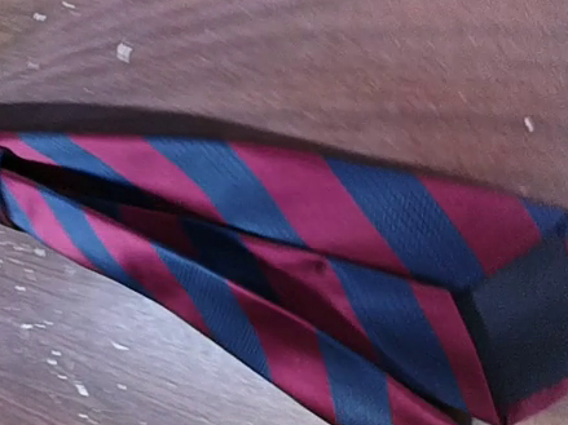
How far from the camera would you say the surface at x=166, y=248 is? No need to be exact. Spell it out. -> fourteen centimetres
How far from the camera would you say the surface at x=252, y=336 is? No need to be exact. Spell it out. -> fourteen centimetres
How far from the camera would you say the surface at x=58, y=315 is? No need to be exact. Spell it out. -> nineteen centimetres
